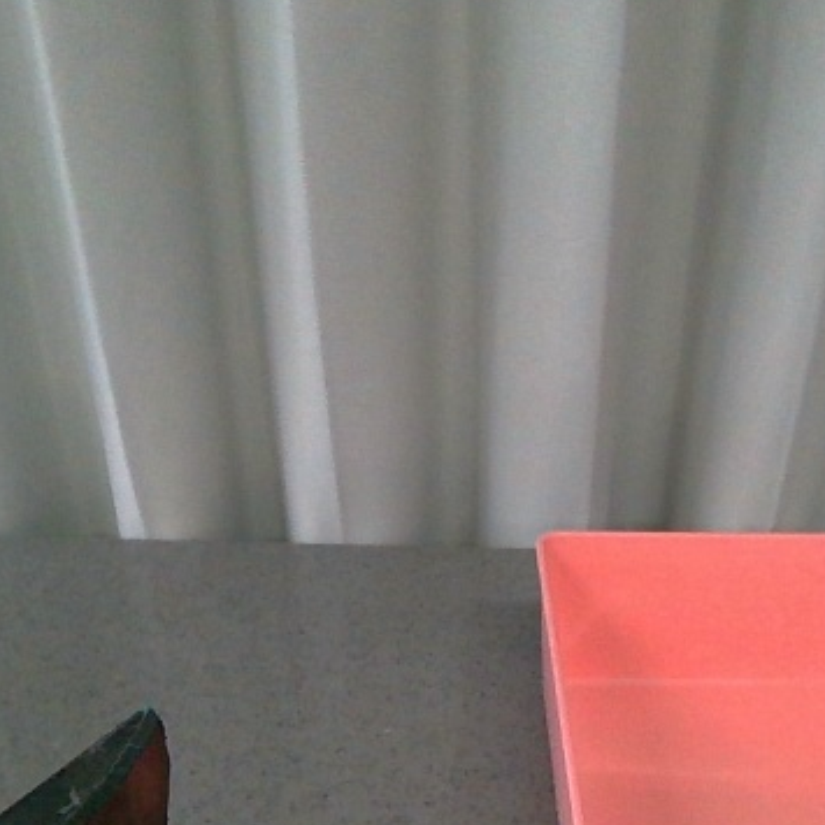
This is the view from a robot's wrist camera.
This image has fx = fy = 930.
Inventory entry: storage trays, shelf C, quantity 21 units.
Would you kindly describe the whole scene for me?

A coral-pink, open-topped container sits at the lower right on a speckled grey surface. Pale, pleated curtains hang across the background. A dark, pointed tip with a reddish-brown side, probably part of the gripper, pokes in at the lower left.

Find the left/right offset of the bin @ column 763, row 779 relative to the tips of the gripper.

152 mm to the right

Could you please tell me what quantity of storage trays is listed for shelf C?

The listed quantity of storage trays for shelf C is 21 units.

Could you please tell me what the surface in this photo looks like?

It is a grey, finely speckled surface that looks like a tabletop or counter.

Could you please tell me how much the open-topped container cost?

I'm sorry, but I can't tell what the container cost from a photo.

